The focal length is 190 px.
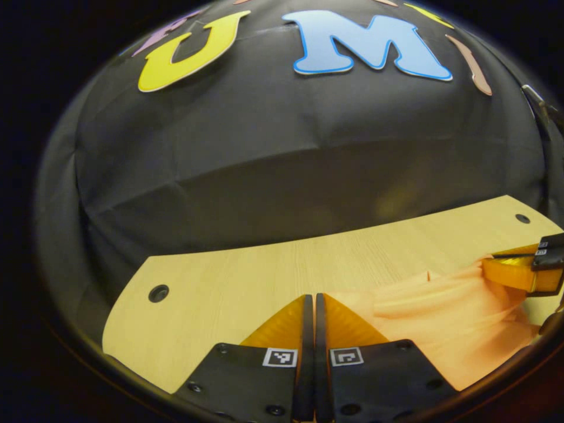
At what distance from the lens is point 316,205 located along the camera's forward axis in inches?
14.16

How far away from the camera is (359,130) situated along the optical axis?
29.8 centimetres

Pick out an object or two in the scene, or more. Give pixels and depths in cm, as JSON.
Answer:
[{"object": "wooden tabletop", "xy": [219, 288], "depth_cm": 27.3}]

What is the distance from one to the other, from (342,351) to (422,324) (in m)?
0.14

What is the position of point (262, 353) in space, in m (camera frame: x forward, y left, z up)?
(0.061, 0.012, -0.071)

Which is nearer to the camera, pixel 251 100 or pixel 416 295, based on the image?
pixel 416 295

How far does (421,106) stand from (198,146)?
0.46 meters

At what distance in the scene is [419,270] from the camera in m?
0.20

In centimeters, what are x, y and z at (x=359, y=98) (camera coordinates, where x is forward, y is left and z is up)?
(27.4, -13.6, 24.6)

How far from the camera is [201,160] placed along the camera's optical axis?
351 millimetres

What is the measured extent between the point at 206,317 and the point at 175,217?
0.29m

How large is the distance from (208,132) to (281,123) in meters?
0.15

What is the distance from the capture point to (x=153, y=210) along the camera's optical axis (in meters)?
0.41

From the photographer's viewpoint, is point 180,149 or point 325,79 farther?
point 180,149

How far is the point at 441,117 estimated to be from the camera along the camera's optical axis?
0.24 metres

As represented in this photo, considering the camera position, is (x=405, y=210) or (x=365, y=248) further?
(x=405, y=210)

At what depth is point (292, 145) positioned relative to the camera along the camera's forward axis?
0.33m

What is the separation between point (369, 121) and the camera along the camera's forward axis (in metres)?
0.29
